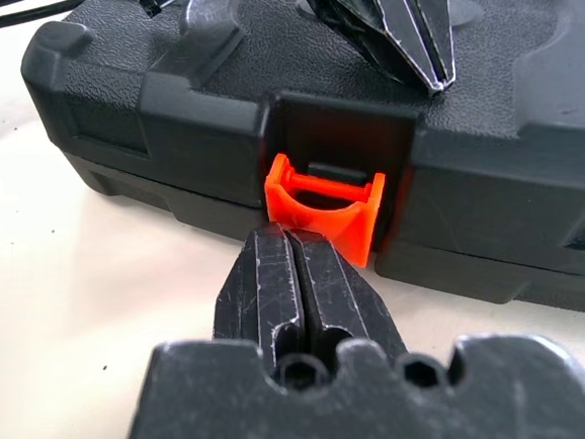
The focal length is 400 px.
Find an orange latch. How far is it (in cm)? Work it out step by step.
Location: (347, 226)
Edges: (266, 196), (375, 220)
Size in pixels = sqrt((375 - 266)**2 + (220 - 196)**2) = 112 px
True size ~ 2.9 cm
Distance = focal length * true size / size in pixels = 400 * 2.9 / 112 = 10.4 cm
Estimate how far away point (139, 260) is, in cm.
15.4
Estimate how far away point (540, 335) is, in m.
0.119
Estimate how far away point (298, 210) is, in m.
0.106
